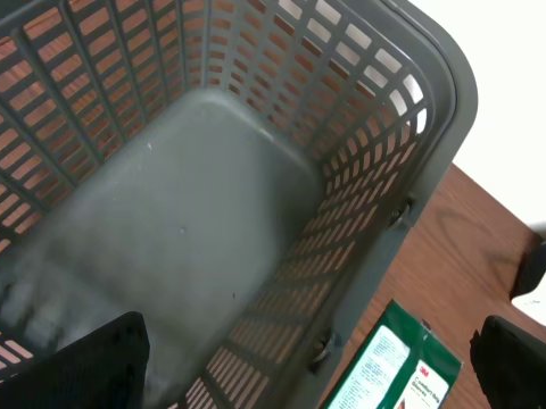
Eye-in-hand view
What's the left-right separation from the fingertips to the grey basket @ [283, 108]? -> left: 4.1cm
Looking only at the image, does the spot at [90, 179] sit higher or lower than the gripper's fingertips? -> higher
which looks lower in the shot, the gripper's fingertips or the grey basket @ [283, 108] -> the gripper's fingertips
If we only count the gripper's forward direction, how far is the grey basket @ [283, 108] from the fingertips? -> 41.4cm
